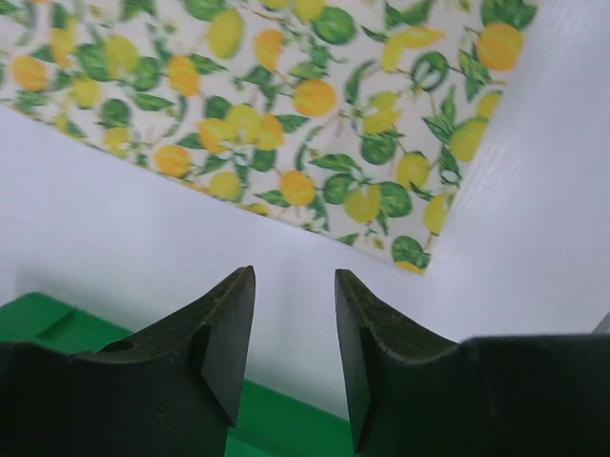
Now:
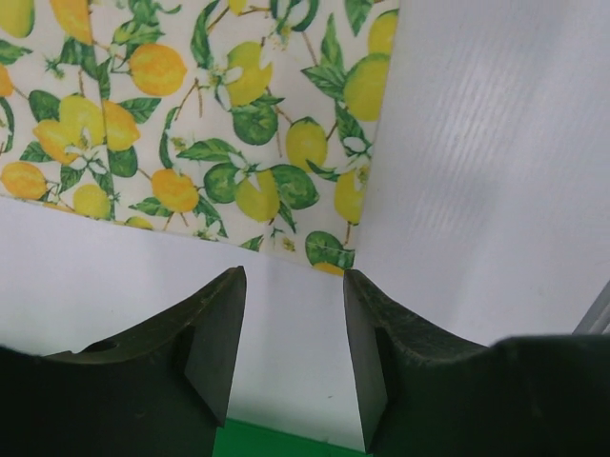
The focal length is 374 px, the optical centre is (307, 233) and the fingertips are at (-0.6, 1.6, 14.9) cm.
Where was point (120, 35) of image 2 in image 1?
[295, 70]
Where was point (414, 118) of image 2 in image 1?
[496, 165]
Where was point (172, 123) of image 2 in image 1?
[314, 137]
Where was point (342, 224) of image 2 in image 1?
[426, 233]
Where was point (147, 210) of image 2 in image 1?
[269, 200]
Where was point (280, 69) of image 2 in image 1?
[407, 114]
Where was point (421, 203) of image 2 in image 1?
[489, 226]
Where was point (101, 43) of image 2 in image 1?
[280, 72]
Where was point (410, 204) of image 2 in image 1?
[481, 226]
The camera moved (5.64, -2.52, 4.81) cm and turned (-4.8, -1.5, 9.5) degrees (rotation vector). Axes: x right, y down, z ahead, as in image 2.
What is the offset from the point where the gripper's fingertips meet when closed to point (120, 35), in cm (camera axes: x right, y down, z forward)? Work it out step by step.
Match in image 1: (295, 70)
Lens distortion: small
Corrected for the turn = (295, 70) rotated by (4.8, 1.5, -9.5) degrees = (274, 35)
Parallax in x = 274 - 120 = 154 px
Pixels from centre = 274 - 307 = -33 px
Depth = (focal length · move right - pixels from centre · move ahead) / parallax = (374 · 5.64 - (-33) · 4.81) / 154 = (2109.36 - (-158.73)) / 154 = 2268.09 / 154 = 14.7 cm
Right of the camera ≈ -7.5 cm
Down from the camera ≈ -7.9 cm
Offset = (right, down, depth) - fingertips = (-7.5, -7.9, 14.7) - (-0.6, 1.6, 14.9) = (-6.9, -9.5, -0.2) cm
Between the fingers? no
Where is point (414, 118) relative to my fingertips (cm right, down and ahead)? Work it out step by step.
Match in image 1: (496, 165)
Lens distortion: small
Corrected for the turn = (496, 165) rotated by (4.8, 1.5, -9.5) degrees = (496, 99)
Parallax in x = 496 - 414 = 82 px
Pixels from centre = 496 - 307 = 189 px
Depth = (focal length · move right - pixels from centre · move ahead) / parallax = (374 · 5.64 - 189 · 4.81) / 82 = (2109.36 - 909.09) / 82 = 1200.27 / 82 = 14.6 cm
Right of the camera = (x - centre x) · depth / focal length = (414 - 307) · 14.6 / 374 = 4.2 cm
Down from the camera = (y - centre y) · depth / focal length = (118 - 233) · 14.6 / 374 = -4.5 cm
Offset = (right, down, depth) - fingertips = (4.2, -4.5, 14.6) - (-0.6, 1.6, 14.9) = (4.8, -6.1, -0.3) cm
Between the fingers? no
